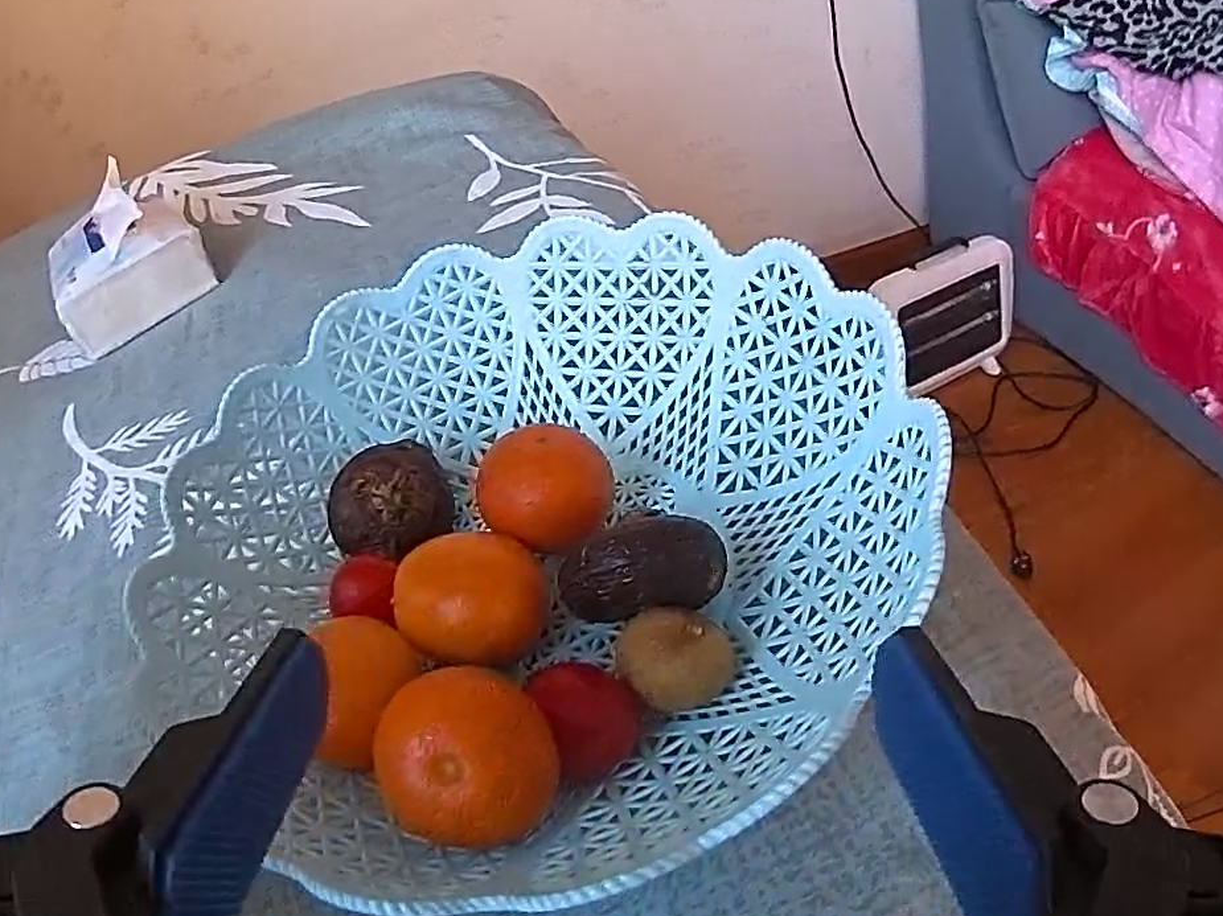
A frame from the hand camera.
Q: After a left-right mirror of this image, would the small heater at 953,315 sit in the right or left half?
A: Left.
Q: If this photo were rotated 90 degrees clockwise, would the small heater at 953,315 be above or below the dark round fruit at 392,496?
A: Below.
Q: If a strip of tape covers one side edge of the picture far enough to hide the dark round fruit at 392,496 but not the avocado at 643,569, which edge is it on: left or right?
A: Left.
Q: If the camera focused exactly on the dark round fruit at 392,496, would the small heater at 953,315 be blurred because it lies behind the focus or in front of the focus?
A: Behind the focus.
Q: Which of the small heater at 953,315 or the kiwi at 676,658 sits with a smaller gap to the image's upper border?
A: The small heater.
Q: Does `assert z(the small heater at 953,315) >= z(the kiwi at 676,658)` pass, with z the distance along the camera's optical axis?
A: Yes.
